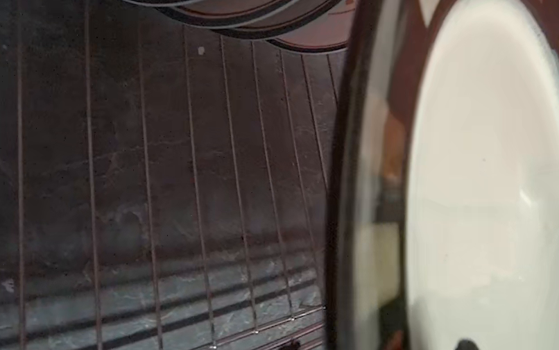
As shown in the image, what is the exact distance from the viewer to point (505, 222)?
0.488ft

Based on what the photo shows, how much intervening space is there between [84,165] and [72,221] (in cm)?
2.9

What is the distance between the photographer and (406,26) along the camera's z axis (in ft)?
0.280

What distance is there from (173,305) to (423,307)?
0.736 ft

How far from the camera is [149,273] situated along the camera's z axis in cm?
29.7

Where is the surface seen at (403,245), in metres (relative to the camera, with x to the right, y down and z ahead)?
(0.023, 0.012, 0.083)

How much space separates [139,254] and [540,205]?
21.8 cm

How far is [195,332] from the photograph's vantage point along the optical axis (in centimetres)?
30.7

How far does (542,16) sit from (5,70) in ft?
0.858

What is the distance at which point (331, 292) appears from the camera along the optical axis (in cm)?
6.9

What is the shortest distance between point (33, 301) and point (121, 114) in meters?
0.103

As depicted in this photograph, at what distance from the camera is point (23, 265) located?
0.842 ft

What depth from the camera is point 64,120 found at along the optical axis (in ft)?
0.930

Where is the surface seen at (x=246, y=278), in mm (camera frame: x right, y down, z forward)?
(-18, 63, 341)

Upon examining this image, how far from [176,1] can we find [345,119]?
0.204 m

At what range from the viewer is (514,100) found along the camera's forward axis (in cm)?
15.4

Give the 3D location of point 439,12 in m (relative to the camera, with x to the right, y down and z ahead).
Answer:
(0.038, -0.036, 0.103)

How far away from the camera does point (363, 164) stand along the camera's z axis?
0.073 m
